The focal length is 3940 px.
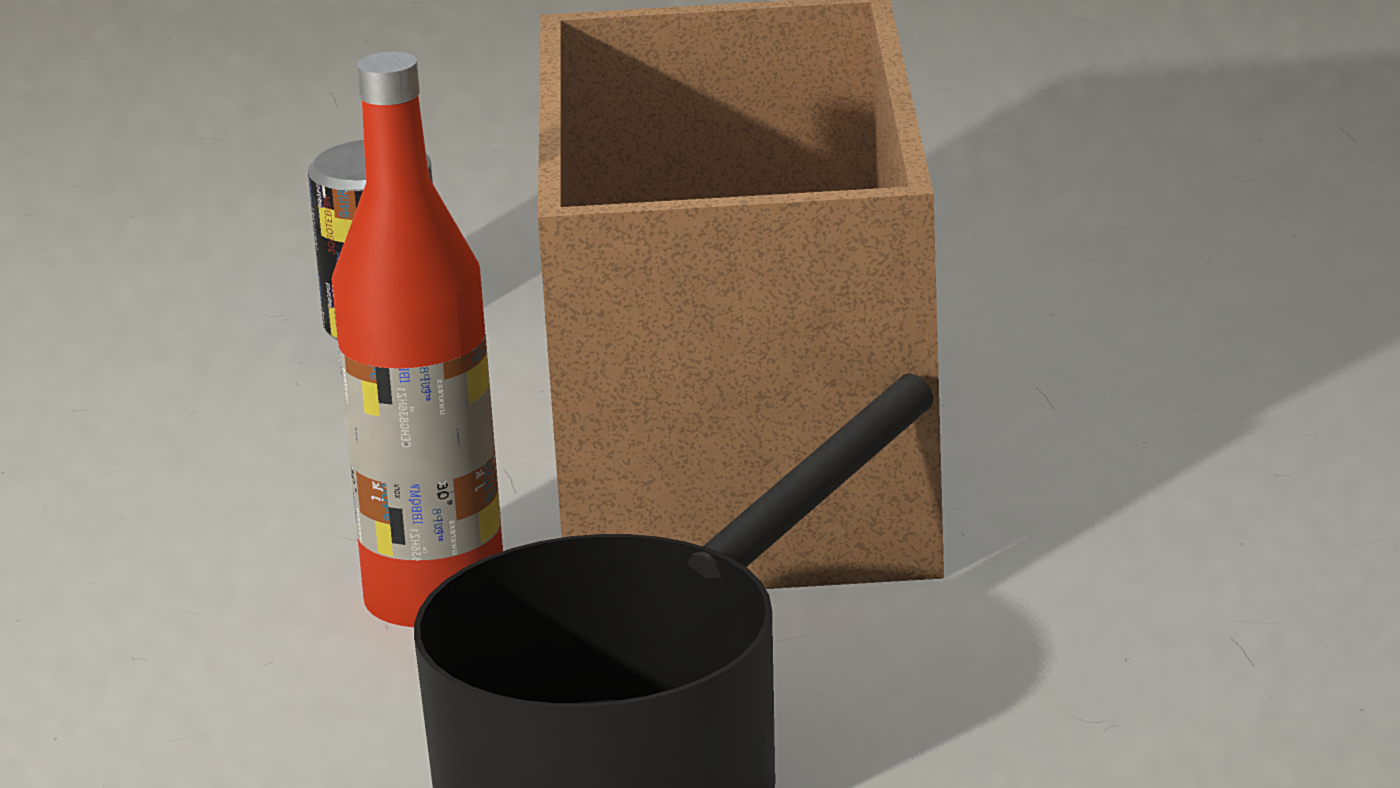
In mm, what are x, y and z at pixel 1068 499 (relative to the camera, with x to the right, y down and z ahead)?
(202, 58, 2156)

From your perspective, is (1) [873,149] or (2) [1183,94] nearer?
(1) [873,149]

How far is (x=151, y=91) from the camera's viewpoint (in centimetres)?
280.0

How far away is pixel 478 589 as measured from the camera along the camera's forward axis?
6.306 ft

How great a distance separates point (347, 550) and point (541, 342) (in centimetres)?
27.8

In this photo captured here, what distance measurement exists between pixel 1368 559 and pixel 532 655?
45.4 cm

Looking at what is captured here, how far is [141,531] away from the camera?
2.18m

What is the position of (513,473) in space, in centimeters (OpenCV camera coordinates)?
(-10.5, 4.5, 222.0)

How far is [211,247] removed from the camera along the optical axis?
2.54 metres

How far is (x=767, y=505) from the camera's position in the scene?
1943 mm

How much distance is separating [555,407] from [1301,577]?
1.315ft

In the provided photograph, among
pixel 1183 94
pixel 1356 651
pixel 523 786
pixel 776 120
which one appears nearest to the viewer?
pixel 523 786

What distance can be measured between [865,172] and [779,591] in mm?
322

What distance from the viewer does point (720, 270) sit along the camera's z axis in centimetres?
200.1

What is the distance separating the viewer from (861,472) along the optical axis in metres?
2.05

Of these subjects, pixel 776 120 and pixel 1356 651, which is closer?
pixel 1356 651

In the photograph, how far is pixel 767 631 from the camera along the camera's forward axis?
1.84 meters
